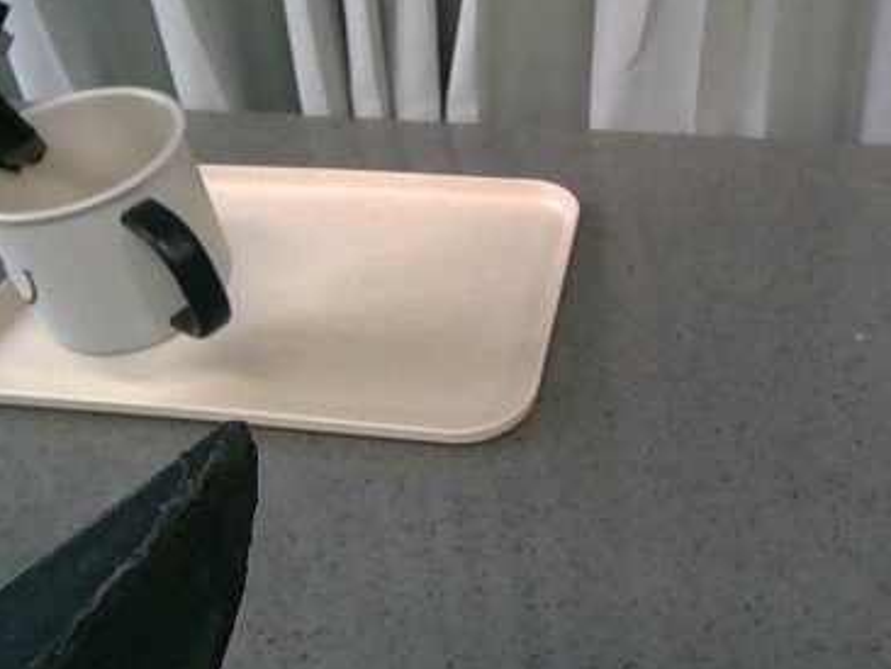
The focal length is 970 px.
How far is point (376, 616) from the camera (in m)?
0.36
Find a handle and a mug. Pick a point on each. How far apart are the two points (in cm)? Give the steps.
Handle: pixel (149, 220), depth ≈ 40.2 cm
Mug: pixel (105, 237), depth ≈ 40.0 cm
Gap in the image plane ≈ 1.9 cm
Depth gap = 40.2 − 40.0 = 0.2 cm
Distance = √(gap in the image plane² + depth gap²) = √(1.9² + 0.2²) = 1.9 cm
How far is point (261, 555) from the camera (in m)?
0.39
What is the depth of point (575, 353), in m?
0.49
